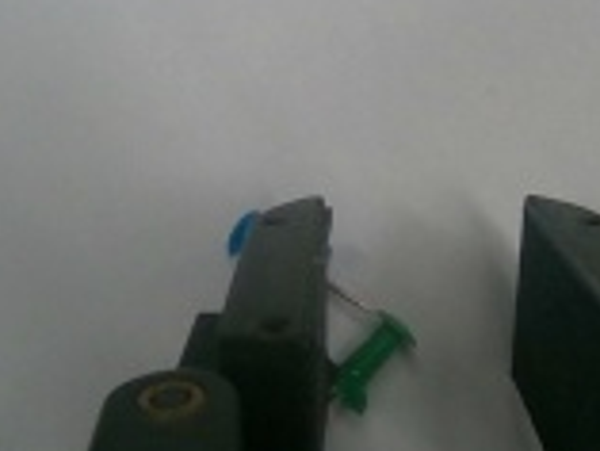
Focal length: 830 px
foreground pick, the point at [544, 300] vs the point at [170, 105]: the point at [544, 300]
foreground pick, the point at [265, 361] vs the point at [116, 280]: the point at [265, 361]
the point at [135, 330] depth value: 12.0 cm
the point at [407, 154] camera depth: 11.9 cm
estimated depth of the point at [441, 66]: 12.1 cm
true distance the point at [116, 280] to the point at [170, 105]: 2.7 cm
spatial distance the point at [265, 361] to the point at [135, 330]: 5.2 cm
